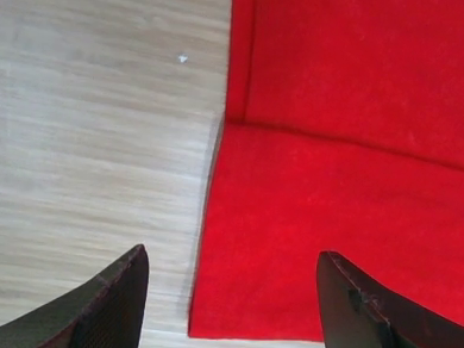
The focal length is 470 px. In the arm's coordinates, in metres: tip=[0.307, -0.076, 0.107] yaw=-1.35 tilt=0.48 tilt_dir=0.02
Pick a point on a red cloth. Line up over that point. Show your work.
Red cloth: at (426, 126)
Spot straight below the gripper: (218, 164)
Error right in the image ≈ 0.106 m
Error up in the image ≈ 0.017 m
Image right, in the arm's axes = (cos(yaw), sin(yaw)) = (cos(-1.35), sin(-1.35)) = (0.219, -0.976)
Image up, in the arm's axes = (-sin(yaw), cos(yaw)) = (0.976, 0.219)
Move = error right × image right + error up × image up = 0.106 × (0.219, -0.976) + 0.017 × (0.976, 0.219) = (0.040, -0.100) m
Target = tip + move = (0.307, -0.076) + (0.040, -0.100) = (0.347, -0.176) m
Length of the move = √(0.040² + (-0.100)²) = 0.108 m
Lined up before moving (within 0.02 m)? 0.108 ≥ 0.02, so no
